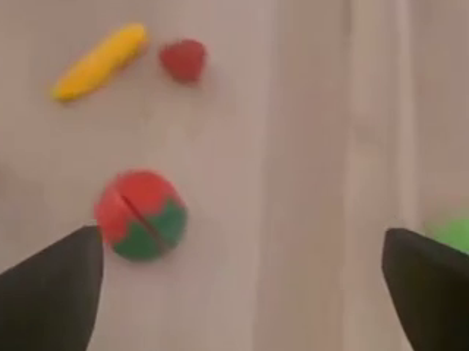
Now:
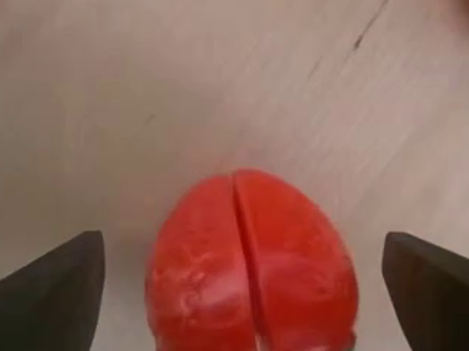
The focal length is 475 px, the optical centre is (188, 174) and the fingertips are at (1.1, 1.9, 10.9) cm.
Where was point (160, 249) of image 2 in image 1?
[96, 212]
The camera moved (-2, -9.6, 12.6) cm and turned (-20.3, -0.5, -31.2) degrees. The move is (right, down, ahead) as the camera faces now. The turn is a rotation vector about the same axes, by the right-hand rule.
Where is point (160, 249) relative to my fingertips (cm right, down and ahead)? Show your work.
In image 1: (96, 212)
Lens distortion: small
Without the rotation = (96, 212) rotated by (20.3, 0.5, 31.2) degrees = (135, -7)
Disparity in y = -7 − 249 = -256 px
Pixels from centre = -7 − 174 = -181 px
Depth = (focal length × move down − pixels from centre × move ahead) ÷ disparity = (475 × (-9.6) − (-181) × 12.6) ÷ (-256) = (-4560 − (-2280.6)) ÷ (-256) = -2279.4 ÷ (-256) = 8.9 cm
Right of the camera = (x − centre x) × depth ÷ focal length = (160 − 188) × 8.9 ÷ 475 = -0.5 cm
Down from the camera = (y − centre y) × depth ÷ focal length = (249 − 174) × 8.9 ÷ 475 = 1.4 cm
Offset = (right, down, depth) − fingertips = (-0.5, 1.4, 8.9) − (1.1, 1.9, 10.9) = (-1.6, -0.5, -2.0) cm
Between the fingers? maybe
